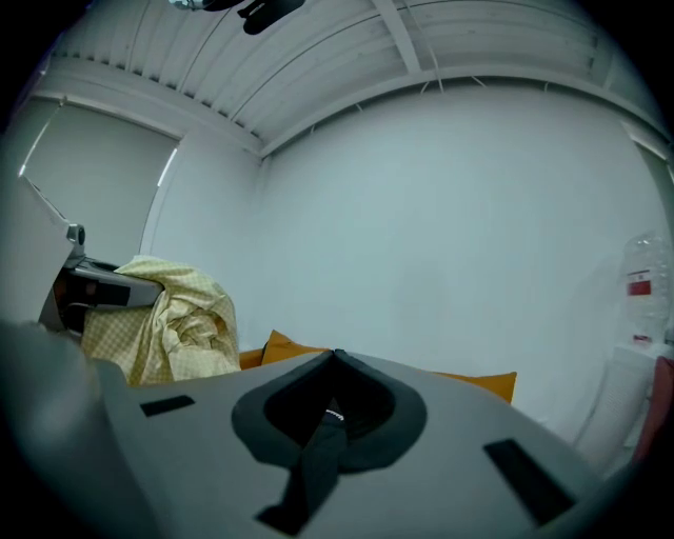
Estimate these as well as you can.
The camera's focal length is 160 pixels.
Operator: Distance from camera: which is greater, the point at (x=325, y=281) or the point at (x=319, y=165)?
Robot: point at (x=319, y=165)
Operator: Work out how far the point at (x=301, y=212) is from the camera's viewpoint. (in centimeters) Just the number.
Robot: 119.8
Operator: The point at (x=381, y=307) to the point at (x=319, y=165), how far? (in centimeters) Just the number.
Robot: 120.6
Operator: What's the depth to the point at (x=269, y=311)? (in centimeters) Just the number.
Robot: 122.7
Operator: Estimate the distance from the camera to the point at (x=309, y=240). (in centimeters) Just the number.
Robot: 111.1
